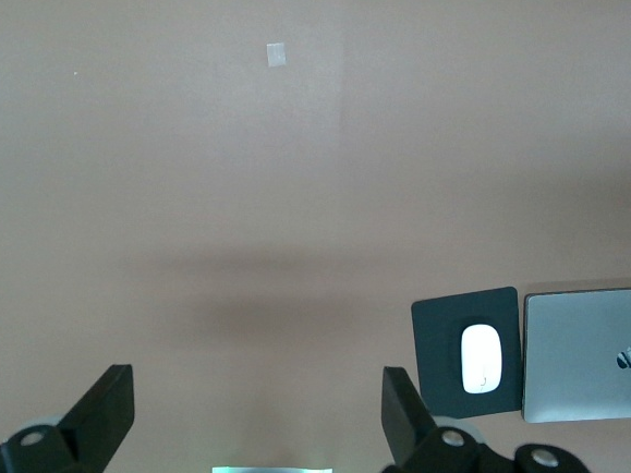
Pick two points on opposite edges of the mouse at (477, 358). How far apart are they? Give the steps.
Actual span ≈ 6.1 cm
Edge pixels: (461, 358), (501, 358)
Span in pixels = 501 - 461 = 40 px
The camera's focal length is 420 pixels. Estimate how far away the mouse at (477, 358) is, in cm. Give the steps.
Depth = focal length · actual span / span in pixels = 420 · 6.1 / 40 = 64.0 cm
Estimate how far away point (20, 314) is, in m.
0.64
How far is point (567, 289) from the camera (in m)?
0.63
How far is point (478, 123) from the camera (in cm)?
59.5
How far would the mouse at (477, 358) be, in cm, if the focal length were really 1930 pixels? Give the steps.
Depth = focal length · actual span / span in pixels = 1930 · 6.1 / 40 = 294.3 cm
